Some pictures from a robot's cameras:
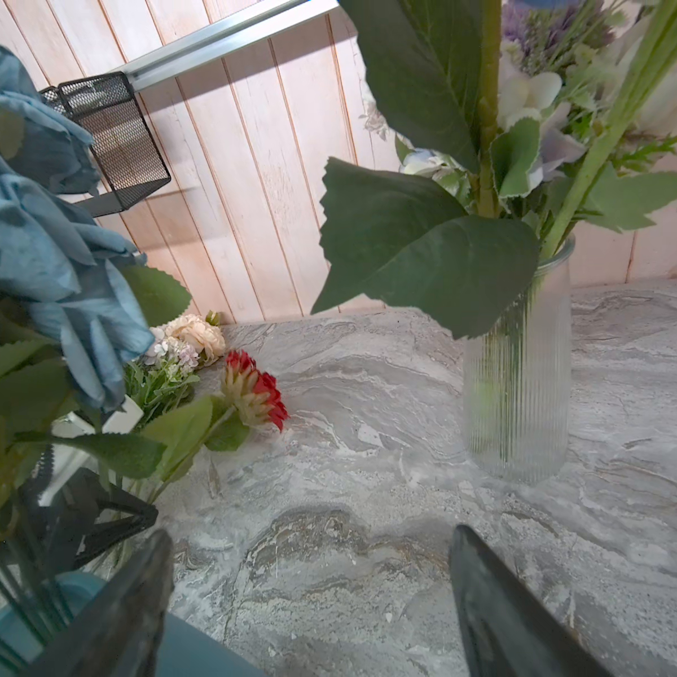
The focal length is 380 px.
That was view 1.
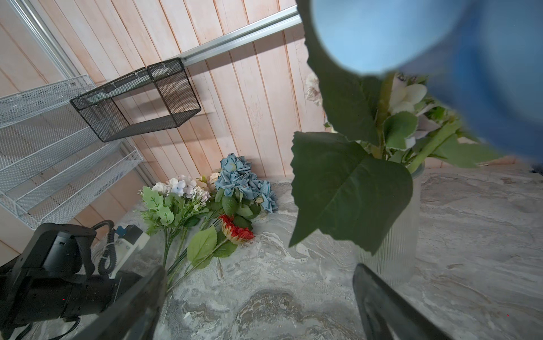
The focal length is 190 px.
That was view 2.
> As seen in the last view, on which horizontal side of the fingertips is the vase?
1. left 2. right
2. right
